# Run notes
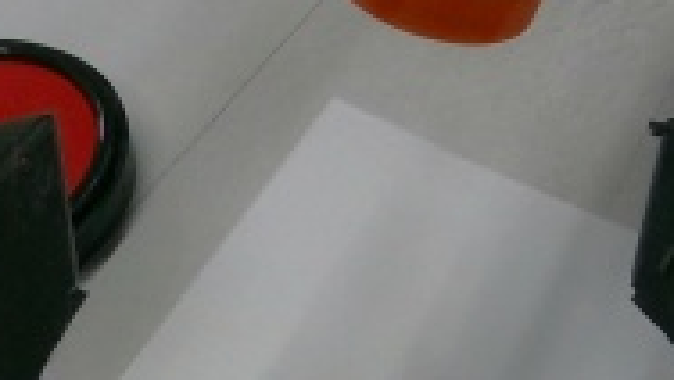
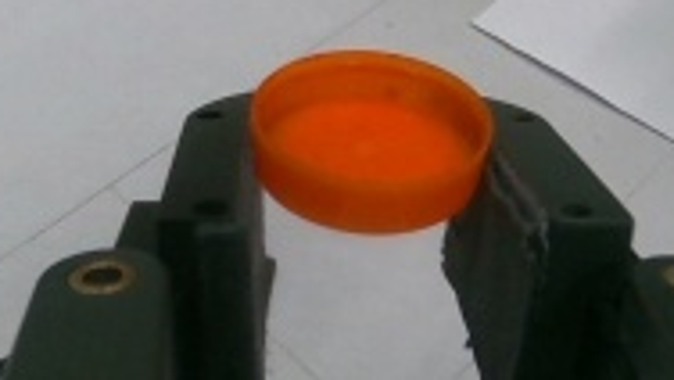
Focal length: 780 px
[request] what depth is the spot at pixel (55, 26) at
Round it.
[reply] 0.23 m.
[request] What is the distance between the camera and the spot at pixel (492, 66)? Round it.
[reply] 0.22 m.
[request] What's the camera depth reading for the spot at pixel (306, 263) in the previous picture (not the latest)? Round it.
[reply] 0.17 m.
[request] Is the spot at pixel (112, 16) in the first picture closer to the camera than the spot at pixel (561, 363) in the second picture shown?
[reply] No.
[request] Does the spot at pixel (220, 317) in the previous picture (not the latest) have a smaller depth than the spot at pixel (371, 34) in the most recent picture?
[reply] Yes.
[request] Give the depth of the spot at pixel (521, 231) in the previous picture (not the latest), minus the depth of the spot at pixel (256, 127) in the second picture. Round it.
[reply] 0.08 m.
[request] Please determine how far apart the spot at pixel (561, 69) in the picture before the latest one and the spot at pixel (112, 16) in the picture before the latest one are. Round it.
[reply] 0.12 m.
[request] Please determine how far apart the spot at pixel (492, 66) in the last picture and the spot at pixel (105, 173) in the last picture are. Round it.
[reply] 0.11 m.
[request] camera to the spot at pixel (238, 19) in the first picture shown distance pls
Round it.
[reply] 0.21 m.
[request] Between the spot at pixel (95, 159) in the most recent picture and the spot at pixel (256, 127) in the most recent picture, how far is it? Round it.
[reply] 0.11 m.
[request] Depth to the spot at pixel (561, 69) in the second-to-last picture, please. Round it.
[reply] 0.21 m.
